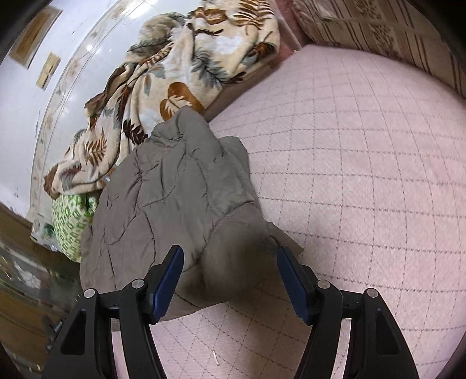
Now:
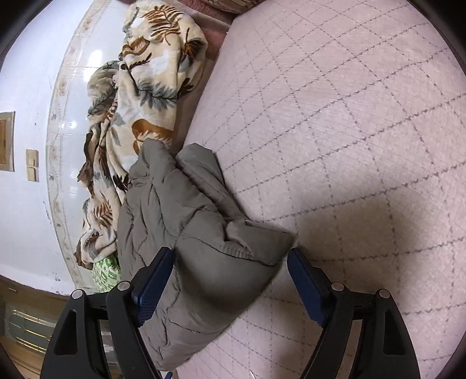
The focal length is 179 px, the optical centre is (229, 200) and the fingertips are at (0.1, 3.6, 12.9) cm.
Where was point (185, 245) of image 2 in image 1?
[229, 225]
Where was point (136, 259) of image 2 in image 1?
[138, 215]
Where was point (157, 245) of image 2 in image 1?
[183, 214]
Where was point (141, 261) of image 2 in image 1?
[145, 221]
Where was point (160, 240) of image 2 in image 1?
[192, 211]
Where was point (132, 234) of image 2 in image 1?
[140, 189]
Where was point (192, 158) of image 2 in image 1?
[233, 150]
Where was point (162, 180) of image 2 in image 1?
[212, 159]
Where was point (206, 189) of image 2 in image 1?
[247, 185]
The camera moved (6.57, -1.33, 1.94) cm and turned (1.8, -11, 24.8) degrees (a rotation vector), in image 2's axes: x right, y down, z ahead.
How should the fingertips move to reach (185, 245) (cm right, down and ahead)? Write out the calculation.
In image 1: (229, 225)
Lens distortion: small
Corrected for the turn = (229, 225) rotated by (-1.8, 11, -24.8) degrees = (275, 221)
Parallax in x = 275 - 185 = 90 px
Pixels from centre = 275 - 229 = 46 px
Depth = (focal length * move right - pixels from centre * move ahead) / parallax = (179 * 6.57 - 46 * 1.94) / 90 = (1176.03 - 89.24) / 90 = 1086.79 / 90 = 12.1 cm
Right of the camera: about -3.2 cm
Down from the camera: about 3.1 cm
From the fingertips = (right, down, depth) - fingertips = (-3.2, 3.1, 12.1) - (0.1, 3.6, 12.9) = (-3.3, -0.5, -0.8) cm
Between the fingers? maybe
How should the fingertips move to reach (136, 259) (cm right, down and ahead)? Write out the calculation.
In image 1: (138, 215)
Lens distortion: too large to triangulate
Depth by eye: about 20.3 cm
Right of the camera: about -12.2 cm
Down from the camera: about 7.7 cm
From the fingertips = (right, down, depth) - fingertips = (-12.2, 7.7, 20.3) - (0.1, 3.6, 12.9) = (-12.3, 4.1, 7.4) cm
Between the fingers? no
